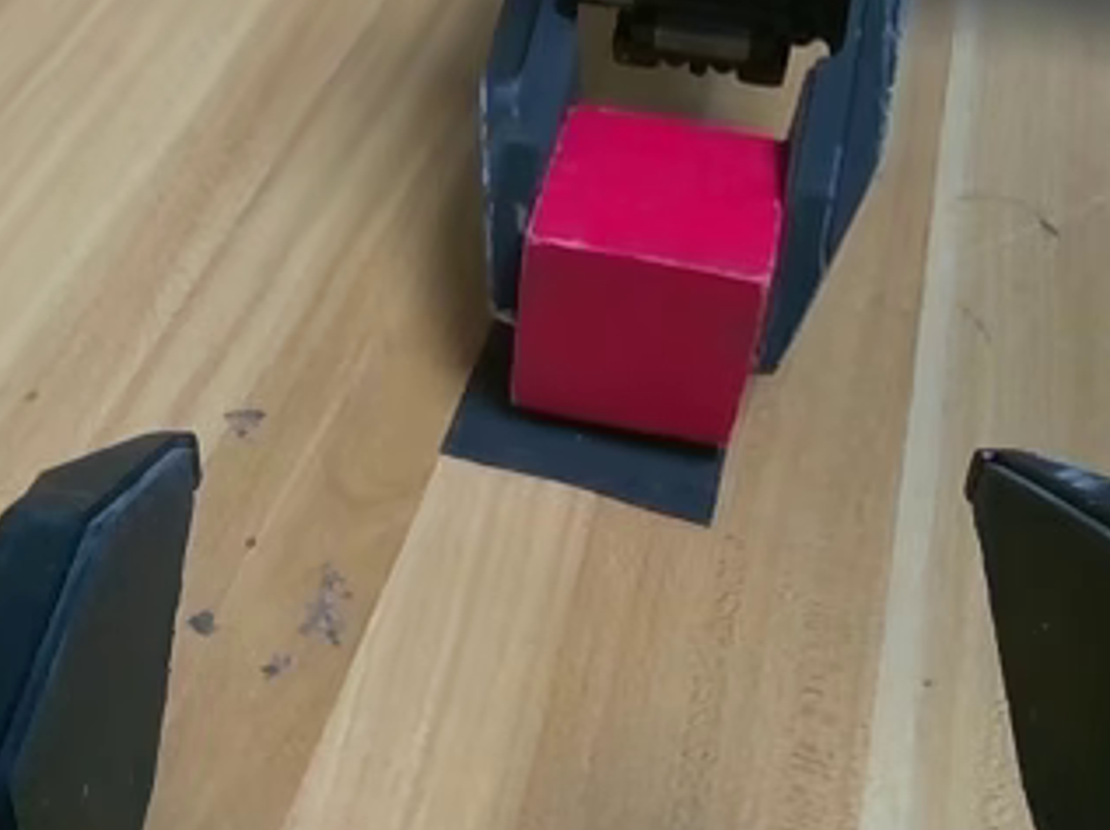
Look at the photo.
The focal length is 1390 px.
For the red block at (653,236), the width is 4 cm.
